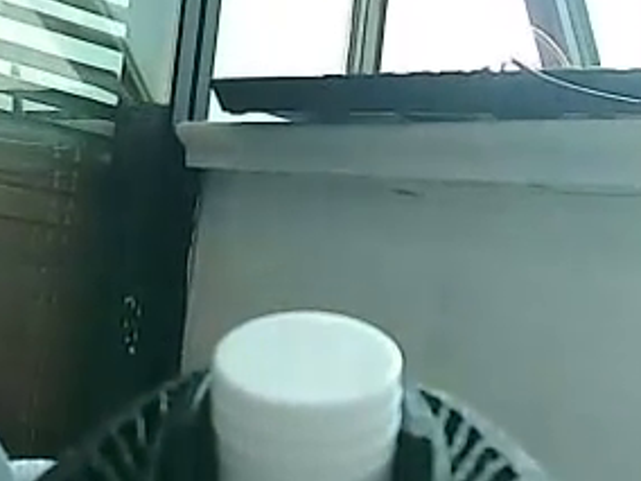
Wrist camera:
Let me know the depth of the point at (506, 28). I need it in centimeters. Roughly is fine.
99 cm
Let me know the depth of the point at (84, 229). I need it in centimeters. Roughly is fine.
71 cm
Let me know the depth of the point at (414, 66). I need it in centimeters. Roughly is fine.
90 cm
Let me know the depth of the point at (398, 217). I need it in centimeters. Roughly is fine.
60 cm
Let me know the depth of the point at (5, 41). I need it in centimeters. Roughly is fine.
68 cm
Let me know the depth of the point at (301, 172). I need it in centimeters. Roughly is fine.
63 cm
